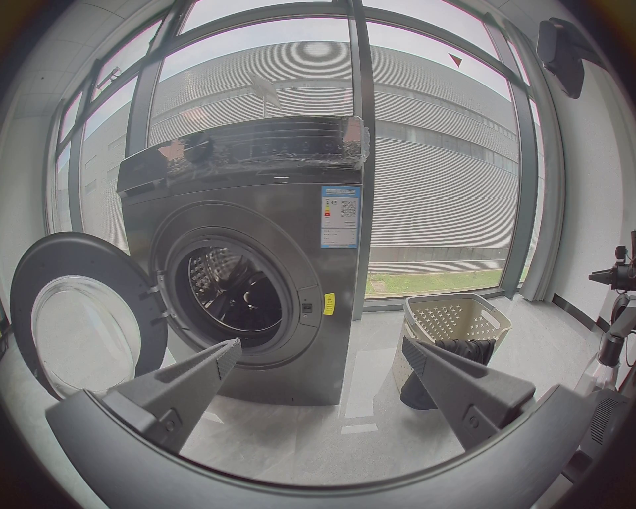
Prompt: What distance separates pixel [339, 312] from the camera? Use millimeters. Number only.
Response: 360

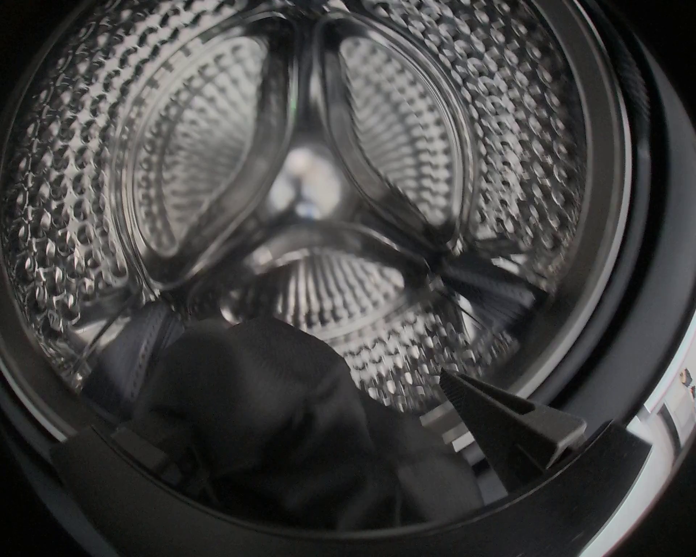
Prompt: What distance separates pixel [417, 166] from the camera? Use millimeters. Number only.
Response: 218

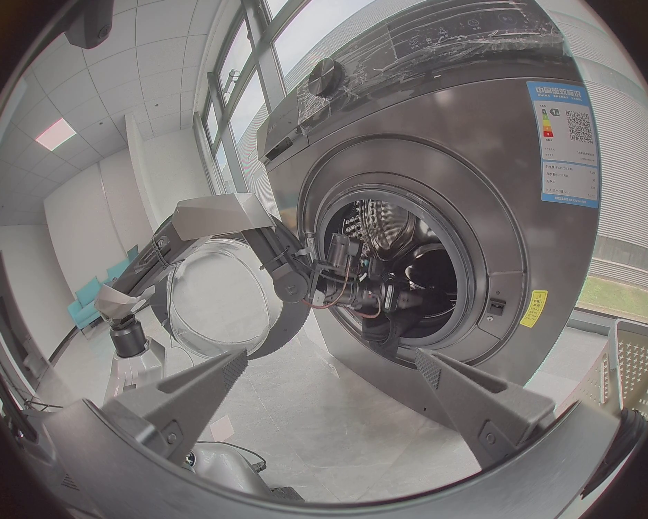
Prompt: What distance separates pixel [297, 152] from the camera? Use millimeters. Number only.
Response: 316

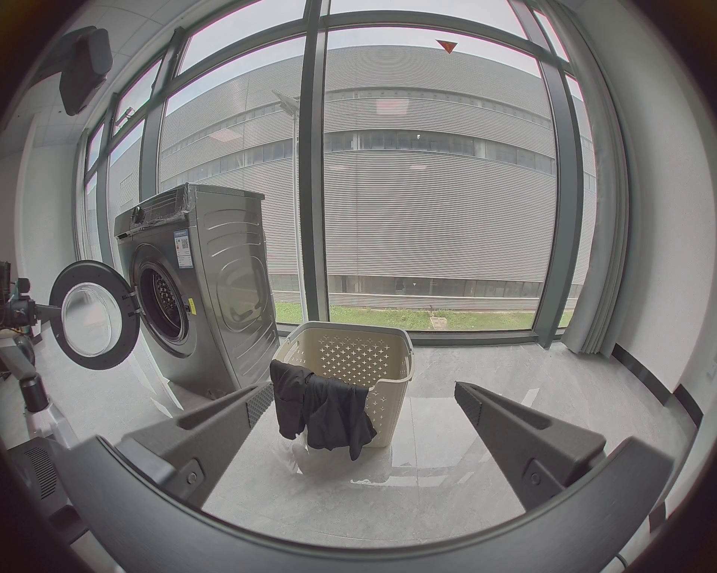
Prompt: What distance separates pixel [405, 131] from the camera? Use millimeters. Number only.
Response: 801

